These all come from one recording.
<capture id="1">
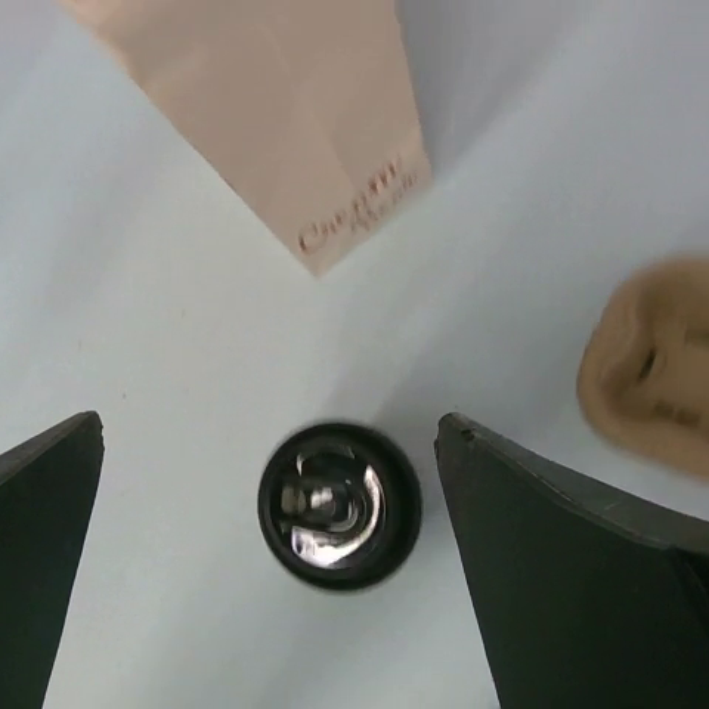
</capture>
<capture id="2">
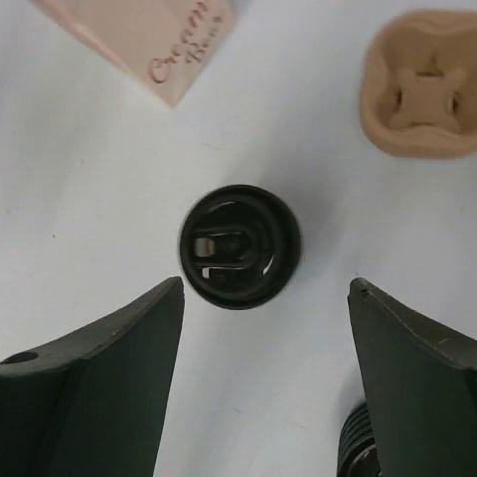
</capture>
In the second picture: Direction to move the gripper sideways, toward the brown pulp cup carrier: right.
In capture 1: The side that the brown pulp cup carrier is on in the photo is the right.
